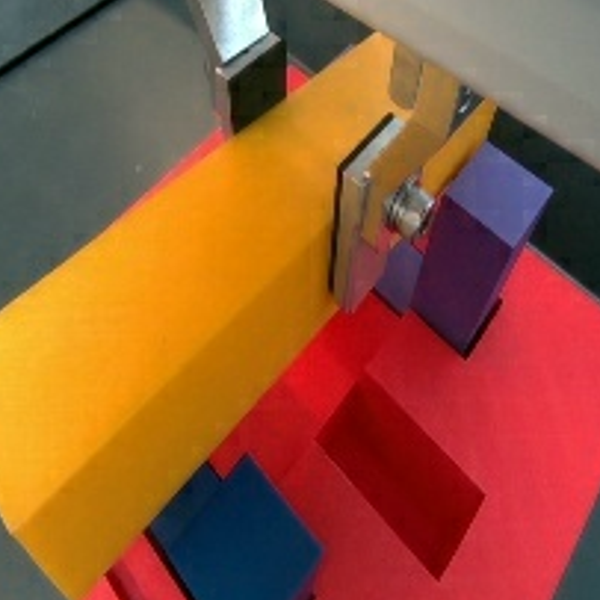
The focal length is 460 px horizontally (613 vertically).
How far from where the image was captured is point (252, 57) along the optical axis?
0.425 feet

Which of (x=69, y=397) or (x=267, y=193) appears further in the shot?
(x=267, y=193)

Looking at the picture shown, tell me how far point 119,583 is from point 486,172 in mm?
185

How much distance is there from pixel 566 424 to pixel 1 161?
0.374 meters

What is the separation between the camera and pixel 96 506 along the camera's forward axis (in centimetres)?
9.0

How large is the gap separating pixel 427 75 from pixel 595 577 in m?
0.218

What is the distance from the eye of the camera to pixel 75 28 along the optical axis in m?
0.399

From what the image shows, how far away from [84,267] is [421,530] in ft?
0.583

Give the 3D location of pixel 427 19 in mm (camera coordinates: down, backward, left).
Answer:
(-29, -64, -17)

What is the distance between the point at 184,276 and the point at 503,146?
0.254 m

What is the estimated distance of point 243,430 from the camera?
7.92 inches

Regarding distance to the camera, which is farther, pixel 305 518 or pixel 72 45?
pixel 72 45

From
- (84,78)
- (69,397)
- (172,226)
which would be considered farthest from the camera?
(84,78)

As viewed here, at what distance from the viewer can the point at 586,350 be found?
0.697 feet

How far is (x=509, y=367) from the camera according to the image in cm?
20.8

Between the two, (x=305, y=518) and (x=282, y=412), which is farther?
(x=282, y=412)

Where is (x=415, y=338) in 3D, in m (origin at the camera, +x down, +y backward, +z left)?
(0.013, -0.213, -0.053)

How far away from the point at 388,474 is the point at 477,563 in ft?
0.201

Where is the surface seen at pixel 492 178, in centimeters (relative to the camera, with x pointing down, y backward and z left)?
(-3.4, -17.9, -7.3)

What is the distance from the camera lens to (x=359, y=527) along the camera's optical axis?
17.5 centimetres

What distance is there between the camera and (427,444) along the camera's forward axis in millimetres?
196

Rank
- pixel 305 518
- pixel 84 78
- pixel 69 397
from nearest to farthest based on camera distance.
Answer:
1. pixel 69 397
2. pixel 305 518
3. pixel 84 78

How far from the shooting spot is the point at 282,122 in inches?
5.43
